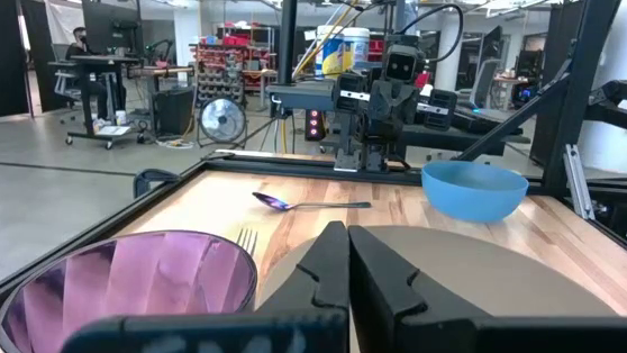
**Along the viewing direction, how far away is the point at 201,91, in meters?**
3.25

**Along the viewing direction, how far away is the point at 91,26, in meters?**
3.12

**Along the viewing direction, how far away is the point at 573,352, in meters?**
0.04

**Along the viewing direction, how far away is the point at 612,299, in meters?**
0.34

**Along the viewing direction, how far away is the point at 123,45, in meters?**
3.38

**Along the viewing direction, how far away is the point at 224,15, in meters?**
3.80

